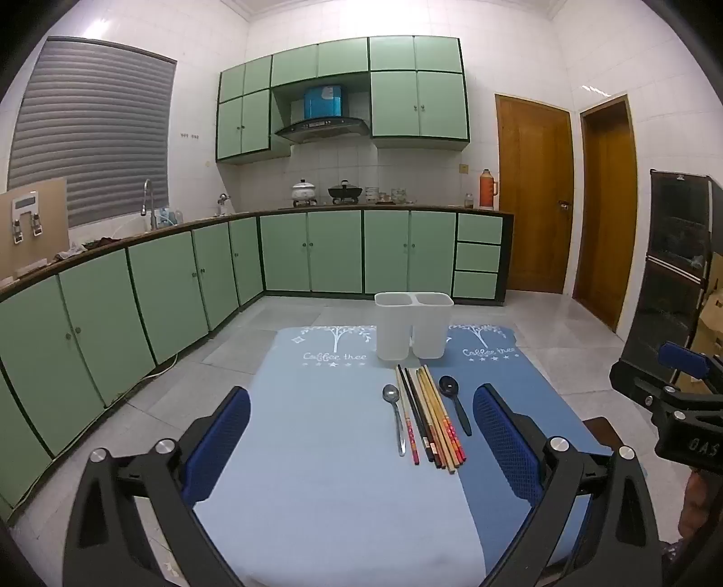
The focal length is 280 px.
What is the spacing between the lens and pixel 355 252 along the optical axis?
2.20 metres

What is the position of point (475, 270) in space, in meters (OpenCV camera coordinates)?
(0.911, -0.287, 2.064)

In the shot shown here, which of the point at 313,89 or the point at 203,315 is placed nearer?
the point at 203,315

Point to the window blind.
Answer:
[91, 131]

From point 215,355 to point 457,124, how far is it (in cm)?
239.7

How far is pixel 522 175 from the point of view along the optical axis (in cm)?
214.3

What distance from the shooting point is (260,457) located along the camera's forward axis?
32.0 centimetres

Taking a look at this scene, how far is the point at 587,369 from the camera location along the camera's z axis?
1.22 metres

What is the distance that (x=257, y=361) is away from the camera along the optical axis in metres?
1.46

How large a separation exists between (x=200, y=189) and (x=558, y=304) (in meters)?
3.54

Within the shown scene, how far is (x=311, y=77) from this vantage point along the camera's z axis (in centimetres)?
175.4

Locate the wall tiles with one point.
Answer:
(135,27)

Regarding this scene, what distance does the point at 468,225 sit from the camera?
76.51 inches

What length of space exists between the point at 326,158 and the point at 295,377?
2.52 metres

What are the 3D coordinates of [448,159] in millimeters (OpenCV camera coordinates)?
(822, -1384, 2240)

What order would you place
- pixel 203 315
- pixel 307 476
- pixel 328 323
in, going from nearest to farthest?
pixel 307 476 → pixel 203 315 → pixel 328 323

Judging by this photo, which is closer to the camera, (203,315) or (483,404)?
(483,404)

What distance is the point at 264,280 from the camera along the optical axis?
245.0 centimetres

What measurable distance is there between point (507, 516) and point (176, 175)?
8.710 feet
